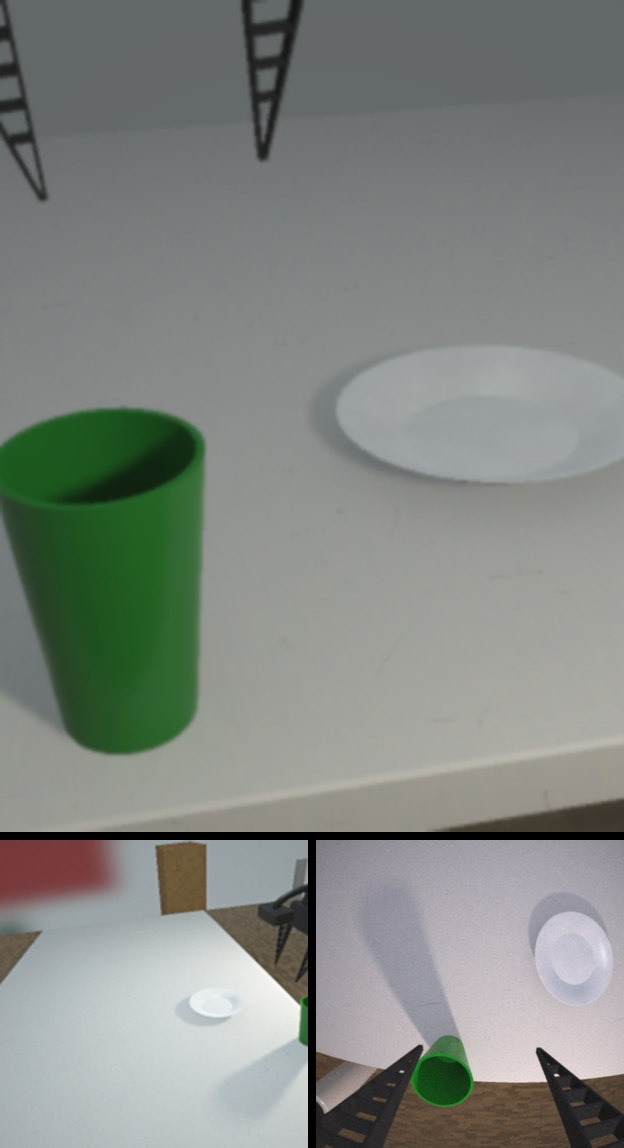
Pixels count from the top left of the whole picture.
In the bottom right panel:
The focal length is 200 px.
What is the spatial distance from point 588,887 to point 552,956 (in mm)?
174

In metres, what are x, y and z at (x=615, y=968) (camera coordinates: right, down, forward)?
(0.284, -0.051, 0.308)

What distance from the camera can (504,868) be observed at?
0.955 ft

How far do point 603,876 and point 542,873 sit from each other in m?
0.152

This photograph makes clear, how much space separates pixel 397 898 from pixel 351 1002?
194 mm

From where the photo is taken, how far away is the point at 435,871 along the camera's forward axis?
11.39 inches

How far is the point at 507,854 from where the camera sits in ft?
0.947

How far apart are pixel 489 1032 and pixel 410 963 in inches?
6.61

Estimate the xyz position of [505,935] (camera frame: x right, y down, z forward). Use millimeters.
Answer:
(56, -93, 300)

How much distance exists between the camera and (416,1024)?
0.308m

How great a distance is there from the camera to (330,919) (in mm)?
290

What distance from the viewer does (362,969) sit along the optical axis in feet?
0.982

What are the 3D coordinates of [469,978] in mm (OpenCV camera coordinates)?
(0, -23, 304)

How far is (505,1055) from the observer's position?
31.5 cm

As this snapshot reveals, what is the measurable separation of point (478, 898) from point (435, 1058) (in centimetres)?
26.6

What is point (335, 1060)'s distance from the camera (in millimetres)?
1257

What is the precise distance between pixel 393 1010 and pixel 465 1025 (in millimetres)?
120

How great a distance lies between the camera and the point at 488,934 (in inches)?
11.80

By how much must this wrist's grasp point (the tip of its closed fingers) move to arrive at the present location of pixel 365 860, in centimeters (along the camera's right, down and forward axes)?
(-21.2, -29.4, 15.5)
